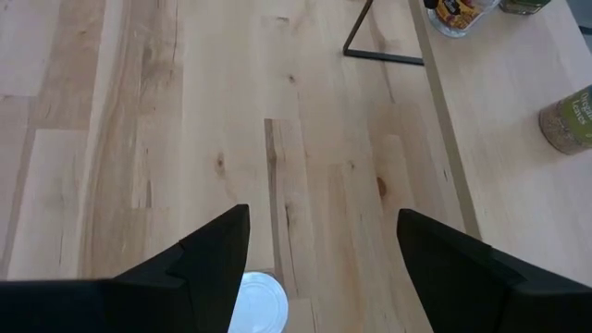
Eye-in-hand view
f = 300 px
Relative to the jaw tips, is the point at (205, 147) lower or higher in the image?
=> The point at (205, 147) is higher in the image.
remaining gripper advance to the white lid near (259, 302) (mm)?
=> 49 millimetres.
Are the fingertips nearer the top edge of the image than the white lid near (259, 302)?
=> Yes.
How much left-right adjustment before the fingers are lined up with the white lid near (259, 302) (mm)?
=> My estimate is 34 millimetres left.
